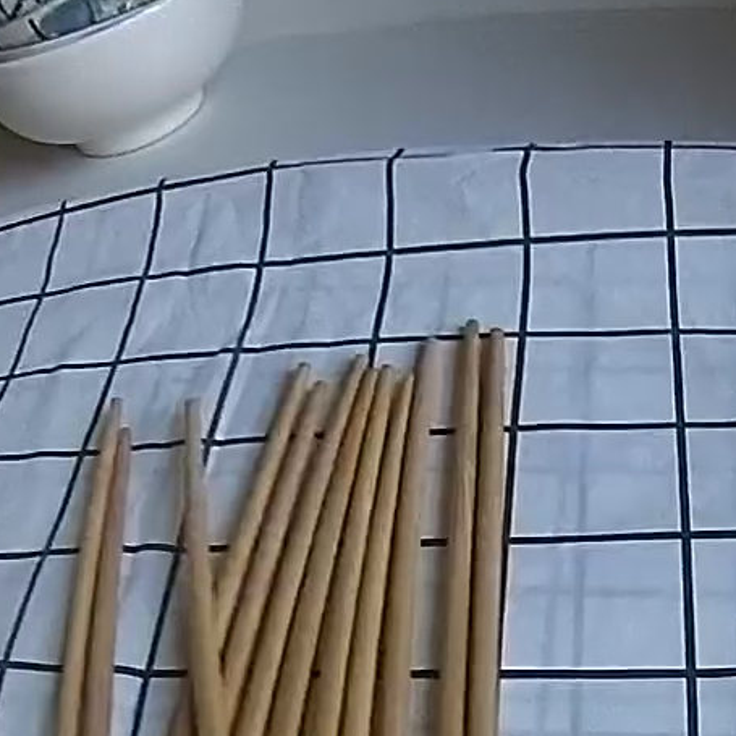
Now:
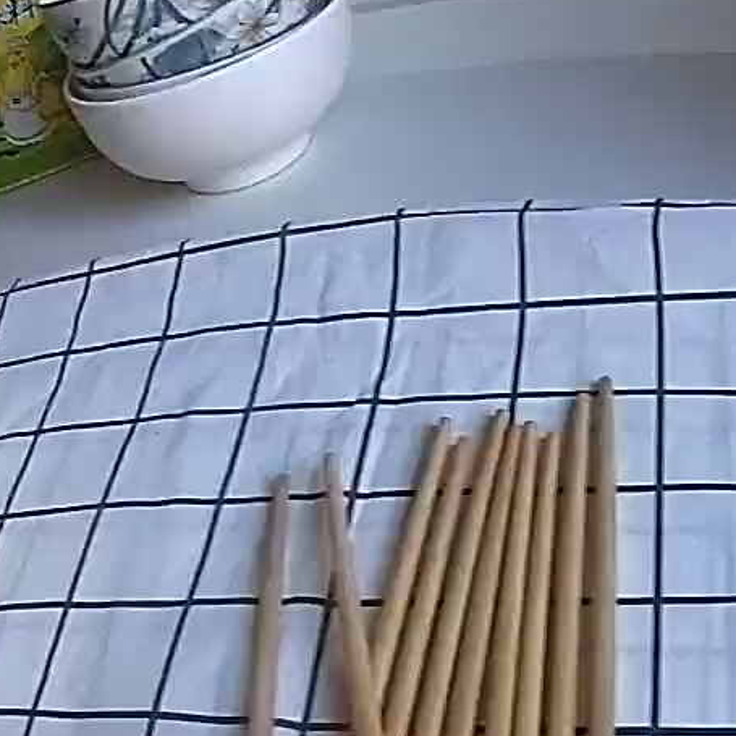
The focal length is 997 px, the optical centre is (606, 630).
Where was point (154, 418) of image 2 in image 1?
[27, 374]
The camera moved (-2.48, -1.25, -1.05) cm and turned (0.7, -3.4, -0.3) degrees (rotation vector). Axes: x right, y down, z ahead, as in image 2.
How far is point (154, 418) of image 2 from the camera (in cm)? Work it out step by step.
In image 1: (27, 374)
Lens distortion: too large to triangulate
Estimated depth ≈ 32.6 cm
